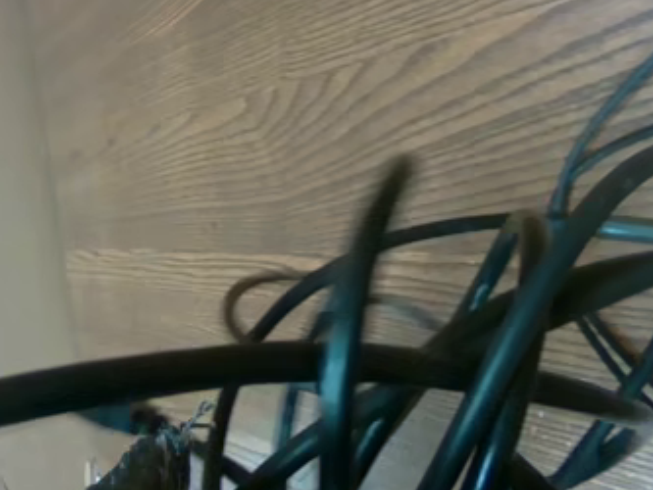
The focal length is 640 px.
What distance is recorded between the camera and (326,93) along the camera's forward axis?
0.422 metres

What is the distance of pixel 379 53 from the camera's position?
15.01 inches

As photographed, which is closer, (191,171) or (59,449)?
(191,171)

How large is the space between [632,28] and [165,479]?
271 millimetres

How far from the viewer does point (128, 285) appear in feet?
2.359

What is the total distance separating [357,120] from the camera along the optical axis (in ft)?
1.322

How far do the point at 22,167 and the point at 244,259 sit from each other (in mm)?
479

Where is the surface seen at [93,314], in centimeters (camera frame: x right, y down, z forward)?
(-29.7, 8.8, 82.0)

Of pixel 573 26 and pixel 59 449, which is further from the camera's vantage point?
pixel 59 449

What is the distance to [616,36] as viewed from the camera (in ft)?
0.899

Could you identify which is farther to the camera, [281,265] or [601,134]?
[281,265]

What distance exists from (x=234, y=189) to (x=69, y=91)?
36.3 cm

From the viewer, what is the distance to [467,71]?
33.5cm

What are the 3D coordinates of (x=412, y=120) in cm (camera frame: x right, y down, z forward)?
(5.1, -7.3, 36.9)

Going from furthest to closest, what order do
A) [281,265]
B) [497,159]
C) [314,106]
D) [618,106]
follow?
[281,265] > [314,106] > [497,159] > [618,106]

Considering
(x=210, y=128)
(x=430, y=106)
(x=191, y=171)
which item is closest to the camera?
(x=430, y=106)

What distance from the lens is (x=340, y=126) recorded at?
41.7 centimetres

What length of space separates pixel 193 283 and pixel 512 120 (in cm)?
37.3

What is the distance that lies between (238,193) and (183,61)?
0.133 meters

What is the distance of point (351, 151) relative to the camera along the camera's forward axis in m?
0.412

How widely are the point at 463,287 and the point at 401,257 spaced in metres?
0.050

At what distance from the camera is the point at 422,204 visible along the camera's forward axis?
37.4 centimetres

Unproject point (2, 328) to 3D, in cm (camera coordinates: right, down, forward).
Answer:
(-41.5, 10.7, 82.8)
